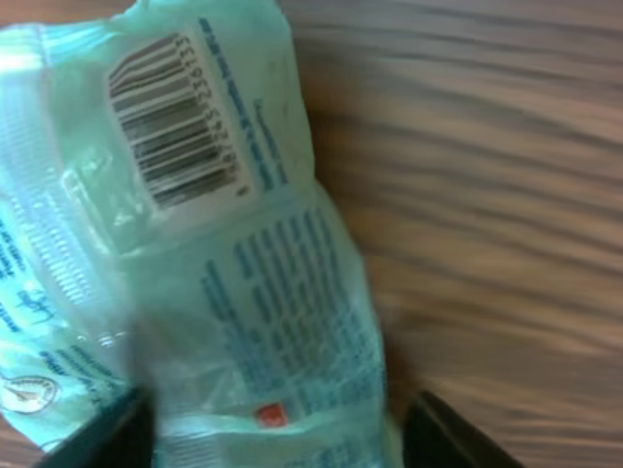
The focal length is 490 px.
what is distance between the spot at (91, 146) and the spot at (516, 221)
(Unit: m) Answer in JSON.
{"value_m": 0.089}
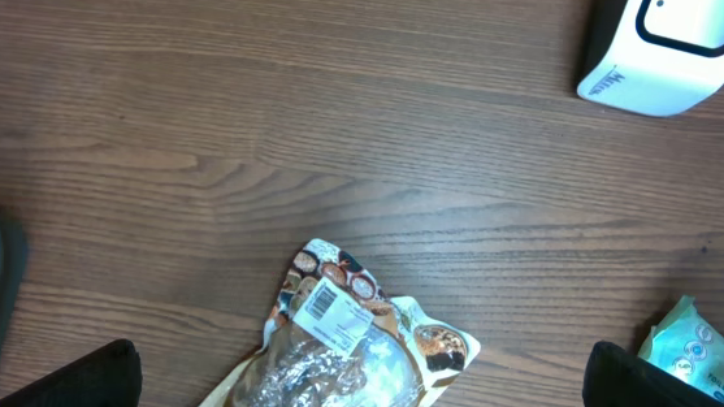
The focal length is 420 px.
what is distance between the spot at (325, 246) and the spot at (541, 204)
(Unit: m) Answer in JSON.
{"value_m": 0.183}
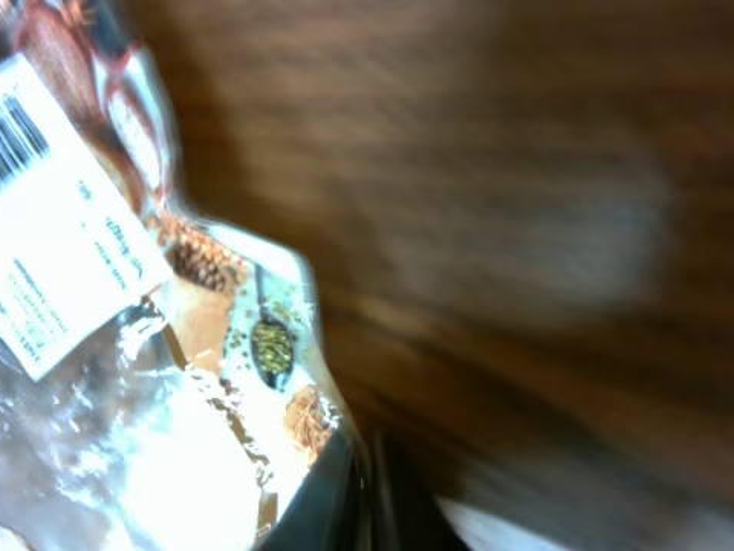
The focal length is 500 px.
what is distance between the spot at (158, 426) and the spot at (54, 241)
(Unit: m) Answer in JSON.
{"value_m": 0.047}
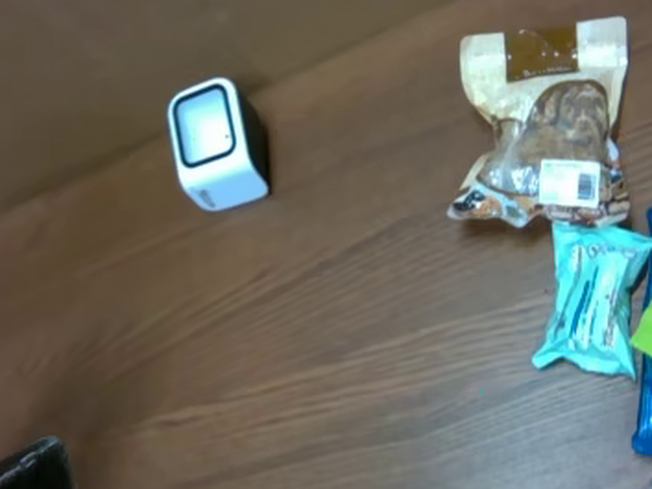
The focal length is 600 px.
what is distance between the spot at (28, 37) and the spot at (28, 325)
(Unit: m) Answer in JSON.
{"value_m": 0.351}
